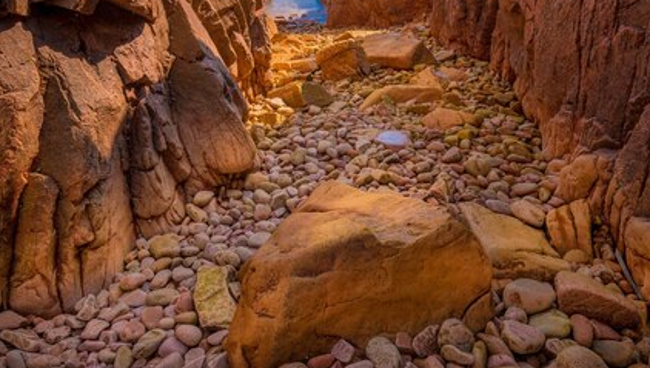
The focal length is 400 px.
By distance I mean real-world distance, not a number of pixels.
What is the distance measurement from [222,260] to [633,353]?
258cm

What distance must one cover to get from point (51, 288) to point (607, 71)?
4.23 metres

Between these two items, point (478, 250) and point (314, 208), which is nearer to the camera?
point (478, 250)

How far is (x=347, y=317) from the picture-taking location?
2183 millimetres

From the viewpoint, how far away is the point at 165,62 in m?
3.79

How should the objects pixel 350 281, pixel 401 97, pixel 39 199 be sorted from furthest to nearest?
pixel 401 97 > pixel 39 199 > pixel 350 281

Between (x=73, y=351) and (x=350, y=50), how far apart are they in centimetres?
627

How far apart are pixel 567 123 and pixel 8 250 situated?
432 centimetres

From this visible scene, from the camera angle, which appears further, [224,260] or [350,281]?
[224,260]

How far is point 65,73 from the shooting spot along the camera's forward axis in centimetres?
279

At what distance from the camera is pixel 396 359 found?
2.09 meters

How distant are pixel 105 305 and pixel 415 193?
97.6 inches

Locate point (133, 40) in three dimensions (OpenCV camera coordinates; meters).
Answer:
(-1.61, -1.22, 3.39)

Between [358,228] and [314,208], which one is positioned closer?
[358,228]

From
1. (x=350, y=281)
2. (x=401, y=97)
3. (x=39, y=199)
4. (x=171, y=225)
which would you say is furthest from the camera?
(x=401, y=97)

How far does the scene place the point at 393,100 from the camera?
18.9 ft

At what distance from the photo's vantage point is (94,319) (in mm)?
2704

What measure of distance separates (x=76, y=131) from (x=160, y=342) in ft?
4.83

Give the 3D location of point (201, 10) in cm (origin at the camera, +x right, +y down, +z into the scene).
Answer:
(-148, -211, 474)

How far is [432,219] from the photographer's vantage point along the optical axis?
2382 millimetres

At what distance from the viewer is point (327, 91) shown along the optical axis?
6.38 m

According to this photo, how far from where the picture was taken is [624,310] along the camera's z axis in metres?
2.14

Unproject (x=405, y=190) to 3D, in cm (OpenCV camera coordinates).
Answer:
(76, 5, 363)
